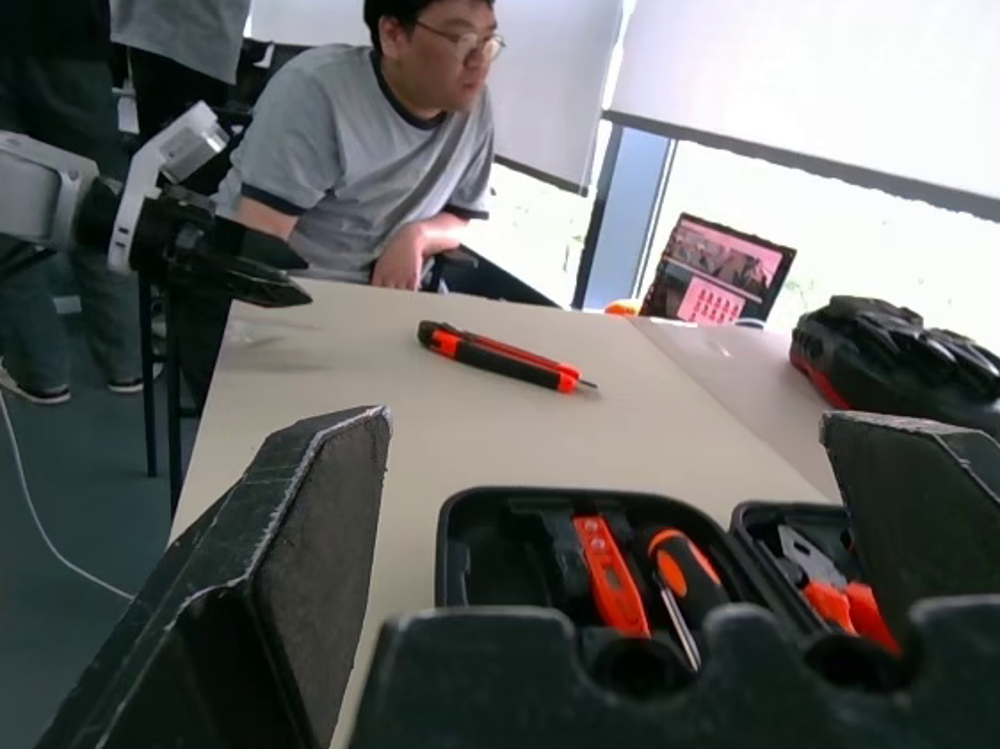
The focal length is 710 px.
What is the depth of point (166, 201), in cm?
43.3
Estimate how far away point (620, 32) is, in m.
1.465
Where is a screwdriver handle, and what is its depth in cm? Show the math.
Location: (678, 563)
Edge pixels: (664, 585), (705, 557)
Span in the image = sqrt((705 - 664)^2 + (585 - 557)^2) = 50 px
True span: about 2.3 cm
Depth = focal length * true span / span in the image = 710 * 2.3 / 50 = 32.7 cm
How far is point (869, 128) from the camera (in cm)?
87.5
